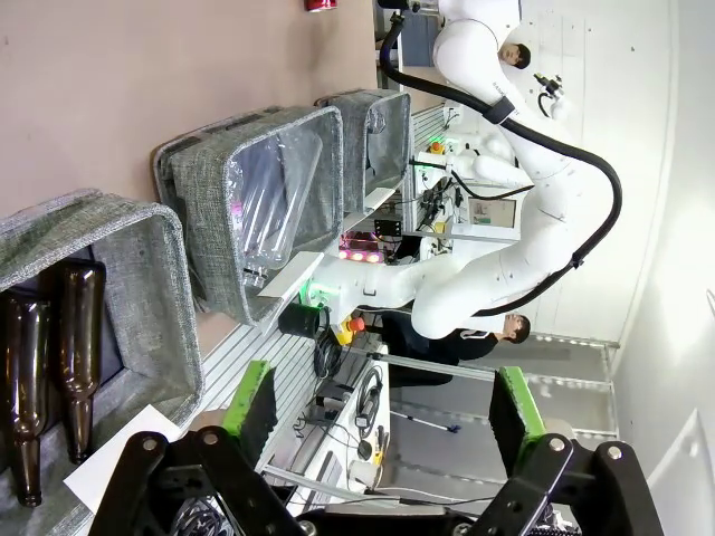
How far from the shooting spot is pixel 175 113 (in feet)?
1.355

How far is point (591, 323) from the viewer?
3.439 meters

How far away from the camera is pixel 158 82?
377mm

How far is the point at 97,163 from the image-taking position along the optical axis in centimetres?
32.9

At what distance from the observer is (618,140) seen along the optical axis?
2618 millimetres

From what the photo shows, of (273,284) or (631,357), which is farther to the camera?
(631,357)

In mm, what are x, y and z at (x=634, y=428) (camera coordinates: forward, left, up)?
(2626, -2287, -1276)

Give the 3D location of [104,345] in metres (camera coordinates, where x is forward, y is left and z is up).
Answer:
(0.357, 0.261, -0.074)

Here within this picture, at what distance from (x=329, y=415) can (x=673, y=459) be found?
234.1cm

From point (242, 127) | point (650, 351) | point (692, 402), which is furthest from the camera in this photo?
point (650, 351)

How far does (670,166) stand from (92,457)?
367.0 centimetres

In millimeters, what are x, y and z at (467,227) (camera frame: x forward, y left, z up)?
(2066, -578, 246)

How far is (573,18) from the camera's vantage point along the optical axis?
2.315m

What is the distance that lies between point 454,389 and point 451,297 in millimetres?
2706

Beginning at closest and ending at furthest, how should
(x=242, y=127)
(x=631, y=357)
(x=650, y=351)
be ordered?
(x=242, y=127), (x=650, y=351), (x=631, y=357)

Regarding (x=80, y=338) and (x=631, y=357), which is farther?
(x=631, y=357)

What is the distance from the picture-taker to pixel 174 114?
0.411 metres

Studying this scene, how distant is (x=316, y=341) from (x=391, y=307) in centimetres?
27.9

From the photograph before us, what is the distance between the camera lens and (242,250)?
0.563 meters

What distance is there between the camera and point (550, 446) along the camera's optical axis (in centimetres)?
9.3

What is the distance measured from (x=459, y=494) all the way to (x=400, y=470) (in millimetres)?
489

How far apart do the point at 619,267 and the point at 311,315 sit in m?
3.233

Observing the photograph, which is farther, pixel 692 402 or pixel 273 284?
pixel 692 402
